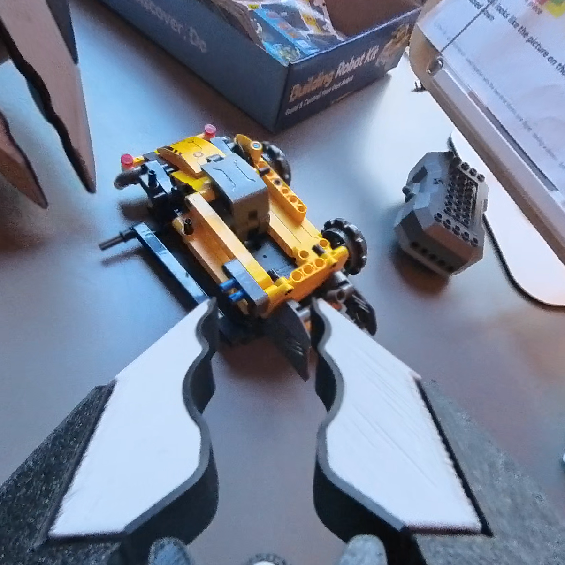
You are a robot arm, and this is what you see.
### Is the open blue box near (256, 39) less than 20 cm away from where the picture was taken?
no

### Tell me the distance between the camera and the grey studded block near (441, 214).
roughly 27.5 cm

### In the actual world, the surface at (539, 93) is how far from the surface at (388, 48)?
roughly 19.1 cm

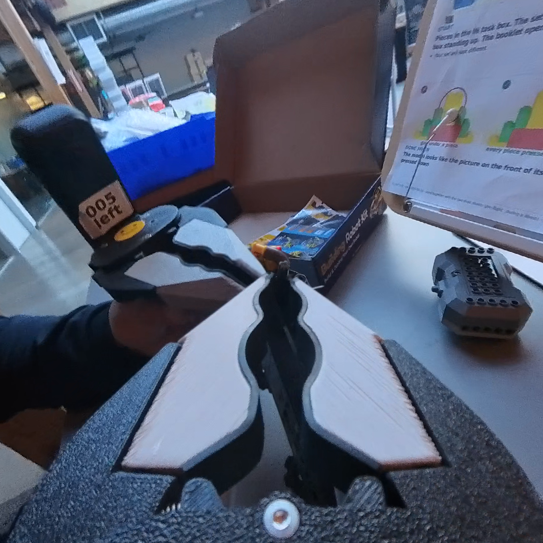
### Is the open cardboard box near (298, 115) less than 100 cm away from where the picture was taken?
yes

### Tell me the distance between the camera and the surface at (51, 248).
roughly 391.0 cm

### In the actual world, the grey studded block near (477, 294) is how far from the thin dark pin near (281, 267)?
roughly 21.0 cm

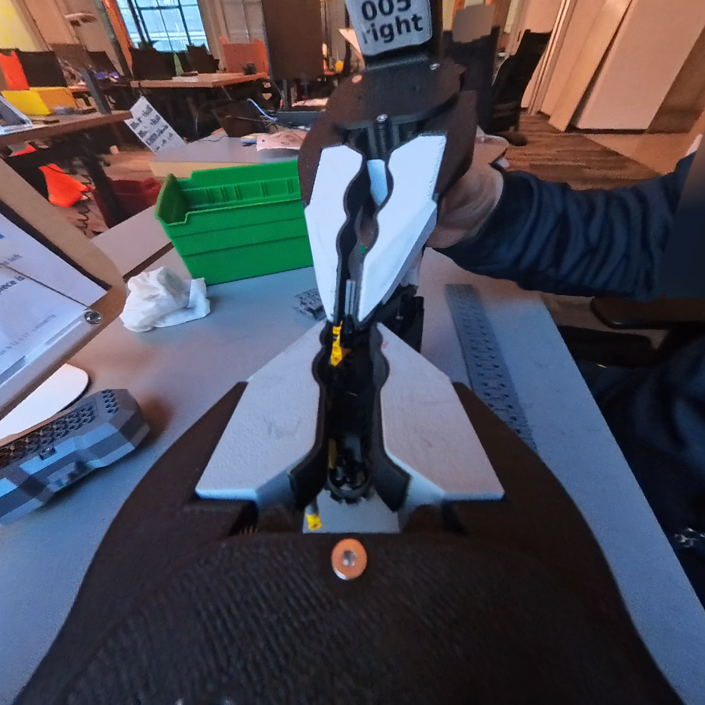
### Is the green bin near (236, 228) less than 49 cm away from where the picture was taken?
yes

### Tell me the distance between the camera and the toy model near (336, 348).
roughly 13.2 cm

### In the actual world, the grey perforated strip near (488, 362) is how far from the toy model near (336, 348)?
roughly 22.0 cm

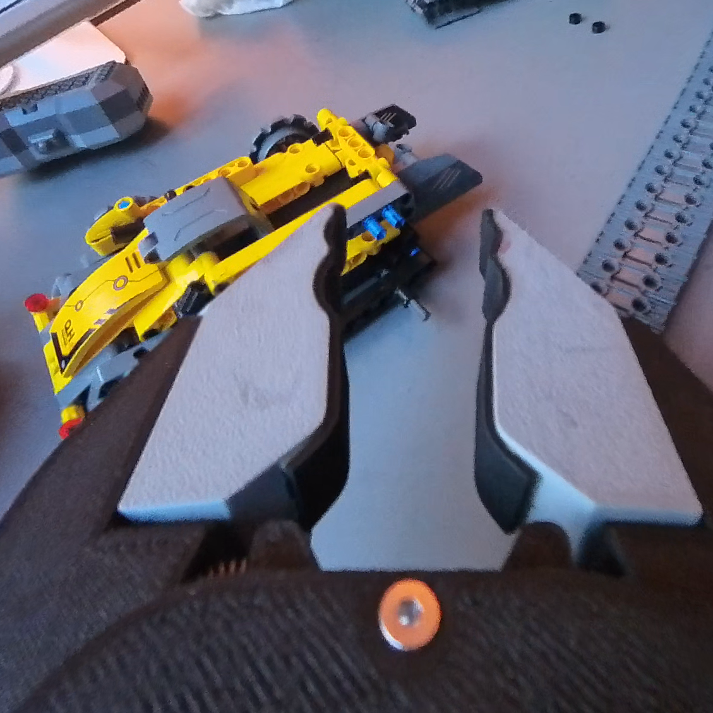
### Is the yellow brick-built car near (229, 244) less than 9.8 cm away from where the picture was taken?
no

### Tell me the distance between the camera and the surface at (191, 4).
roughly 38.1 cm

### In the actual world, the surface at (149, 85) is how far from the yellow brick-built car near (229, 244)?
roughly 24.7 cm

